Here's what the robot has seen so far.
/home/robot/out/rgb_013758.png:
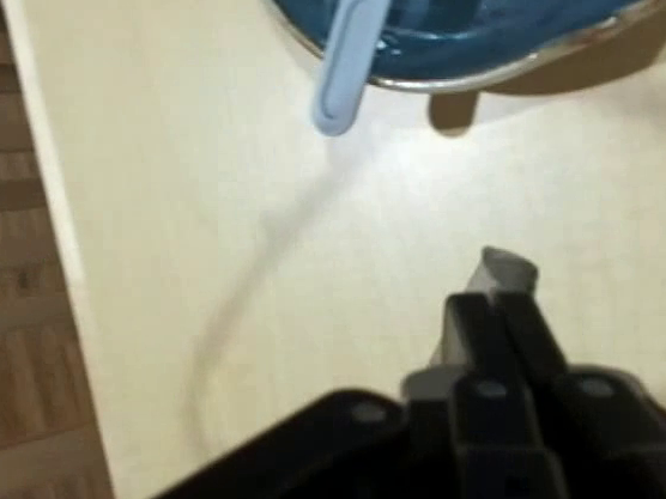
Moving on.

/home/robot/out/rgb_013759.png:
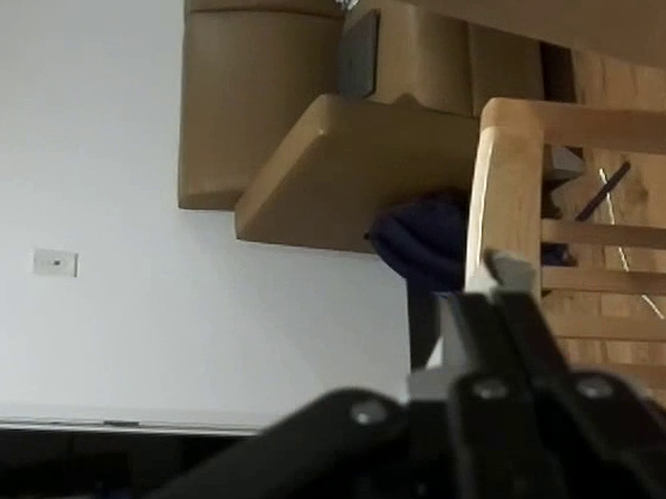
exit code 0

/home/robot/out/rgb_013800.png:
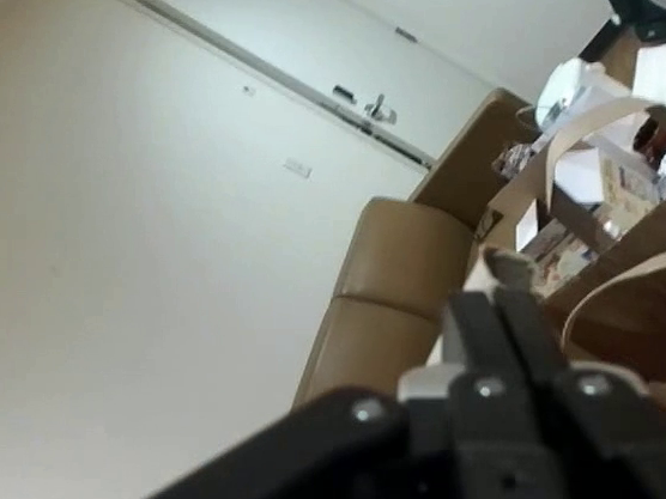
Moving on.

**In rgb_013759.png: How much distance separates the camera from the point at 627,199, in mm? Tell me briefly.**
Close to 2310 mm.

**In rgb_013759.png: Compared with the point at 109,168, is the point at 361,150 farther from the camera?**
nope

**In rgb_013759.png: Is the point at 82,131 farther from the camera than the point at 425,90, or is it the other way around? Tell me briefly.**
the point at 82,131

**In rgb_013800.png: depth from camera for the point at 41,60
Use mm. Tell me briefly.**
Roughly 4589 mm from the viewpoint.

